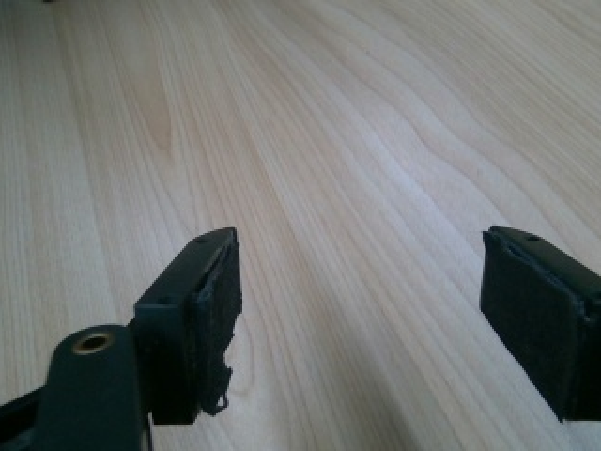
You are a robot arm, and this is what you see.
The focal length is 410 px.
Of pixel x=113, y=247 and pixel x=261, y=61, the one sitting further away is pixel x=261, y=61.
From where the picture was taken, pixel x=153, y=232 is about 17.7 centimetres away.
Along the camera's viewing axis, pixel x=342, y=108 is 19.6 centimetres out.
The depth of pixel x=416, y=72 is 20.1 centimetres.
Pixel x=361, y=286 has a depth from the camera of 15.2 centimetres.
